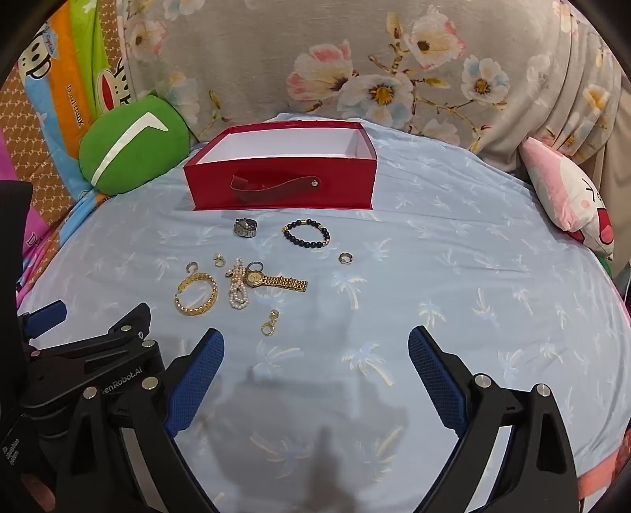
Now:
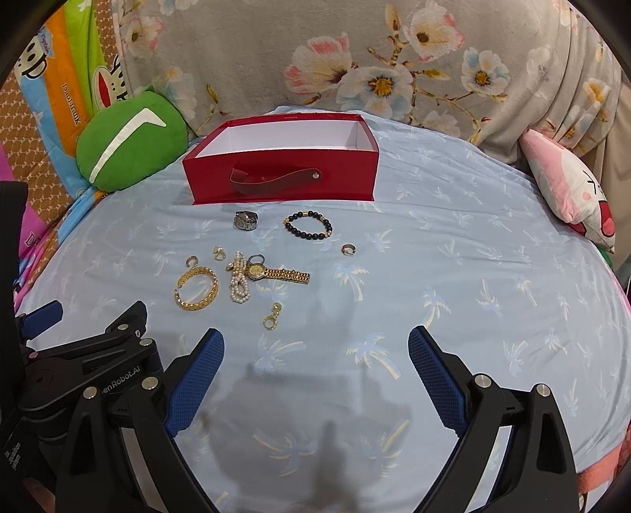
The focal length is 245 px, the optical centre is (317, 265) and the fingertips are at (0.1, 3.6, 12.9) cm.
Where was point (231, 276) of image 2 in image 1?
[230, 283]
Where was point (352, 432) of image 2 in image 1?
[347, 437]
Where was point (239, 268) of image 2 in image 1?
[238, 275]
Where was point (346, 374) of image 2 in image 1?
[343, 380]
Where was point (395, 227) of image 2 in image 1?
[394, 236]
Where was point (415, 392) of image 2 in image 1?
[410, 398]
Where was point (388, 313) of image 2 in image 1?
[385, 321]
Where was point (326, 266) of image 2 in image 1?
[324, 274]
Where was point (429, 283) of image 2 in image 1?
[426, 292]
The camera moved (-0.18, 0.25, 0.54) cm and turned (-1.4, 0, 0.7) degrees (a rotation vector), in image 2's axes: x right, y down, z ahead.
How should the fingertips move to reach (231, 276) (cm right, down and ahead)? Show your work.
In image 1: (230, 283)
Lens distortion: small
With the camera's turn undone = (230, 283) rotated by (1.4, 0, -0.7) degrees = (230, 278)
Disparity in y = 278 − 276 = 2 px, too small to triangulate
Depth by eye ≈ 28.3 cm
Right of the camera ≈ -10.3 cm
Down from the camera ≈ 1.3 cm
From the fingertips = (right, down, depth) − fingertips = (-10.3, 1.3, 28.3) − (0.1, 3.6, 12.9) = (-10.4, -2.3, 15.4) cm
If I closed now, would that point be between the fingertips? no
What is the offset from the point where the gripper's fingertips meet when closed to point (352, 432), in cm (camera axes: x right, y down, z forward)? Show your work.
In image 1: (347, 437)
Lens distortion: too large to triangulate
Depth by eye ≈ 16.5 cm
Right of the camera ≈ 2.9 cm
Down from the camera ≈ 13.7 cm
From the fingertips = (right, down, depth) − fingertips = (2.9, 13.7, 16.5) − (0.1, 3.6, 12.9) = (2.8, 10.1, 3.6) cm
If I closed now, would that point be between the fingertips? no
